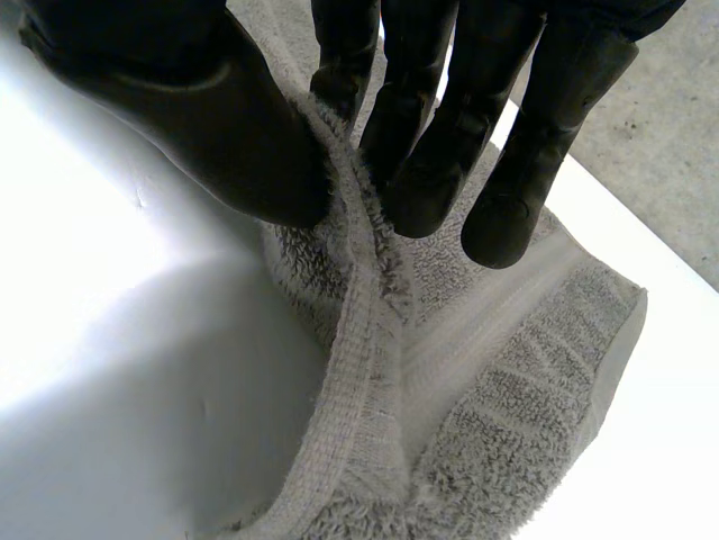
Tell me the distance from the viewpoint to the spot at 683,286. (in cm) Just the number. 54.7
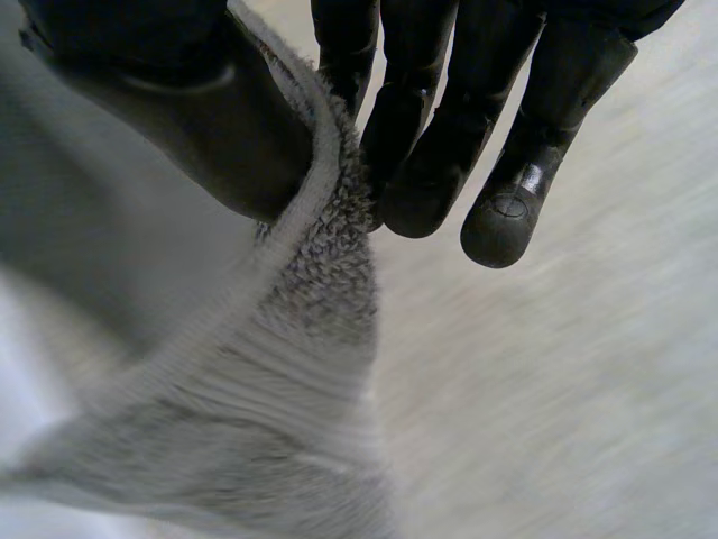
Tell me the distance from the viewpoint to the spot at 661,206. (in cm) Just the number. 58.8
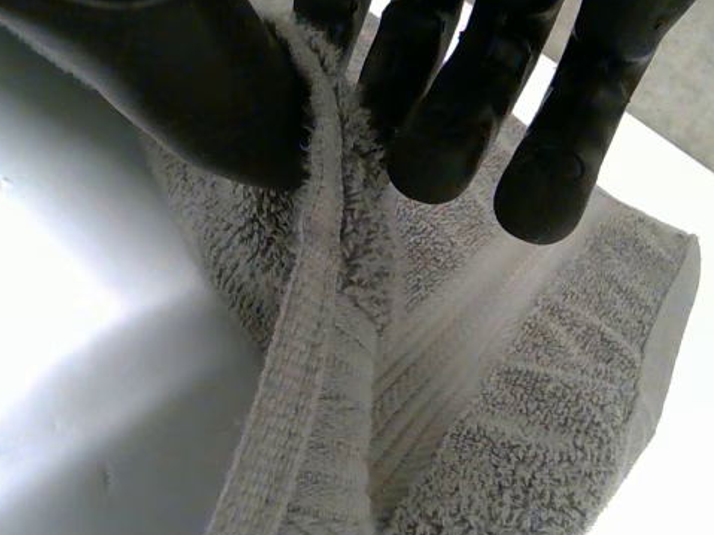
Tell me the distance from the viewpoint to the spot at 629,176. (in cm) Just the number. 54.3
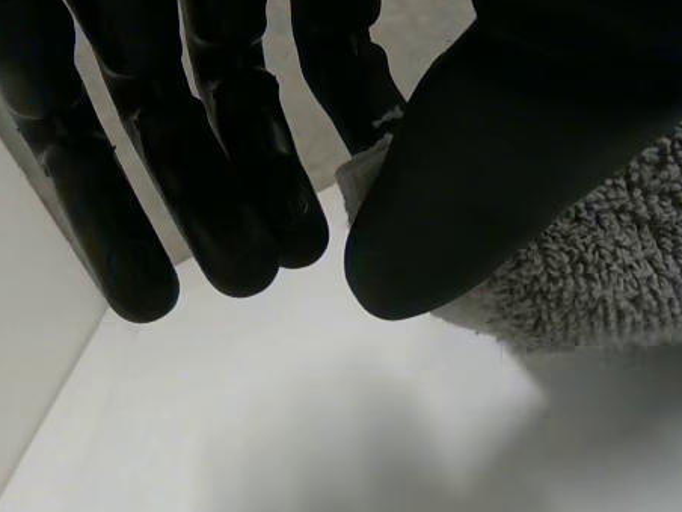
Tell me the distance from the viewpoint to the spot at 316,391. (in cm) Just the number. 32.4
